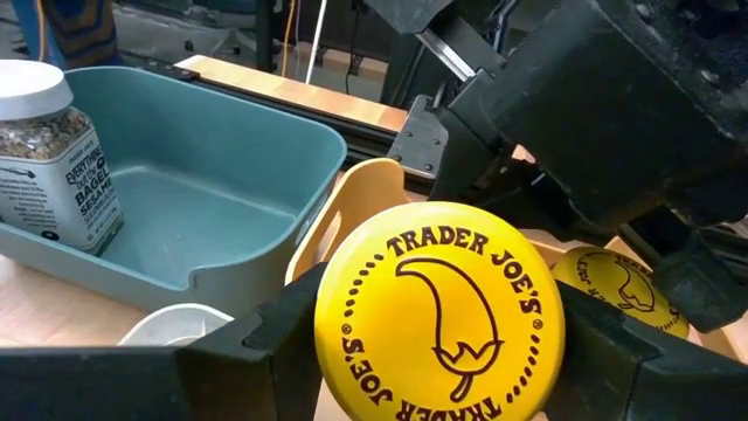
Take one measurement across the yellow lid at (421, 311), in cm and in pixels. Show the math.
Real span ≈ 4.6 cm
Edges: (316, 311), (561, 311)
Span in the image = 561 - 316 = 245 px
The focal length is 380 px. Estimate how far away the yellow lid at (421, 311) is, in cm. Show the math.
Distance = focal length · real span / span in the image = 380 · 4.6 / 245 = 7.1 cm
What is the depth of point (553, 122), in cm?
8.8
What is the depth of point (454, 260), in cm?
7.0
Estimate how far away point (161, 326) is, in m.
0.15
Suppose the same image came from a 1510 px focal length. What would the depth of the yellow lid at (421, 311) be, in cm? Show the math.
Distance = focal length · real span / span in the image = 1510 · 4.6 / 245 = 28.4 cm
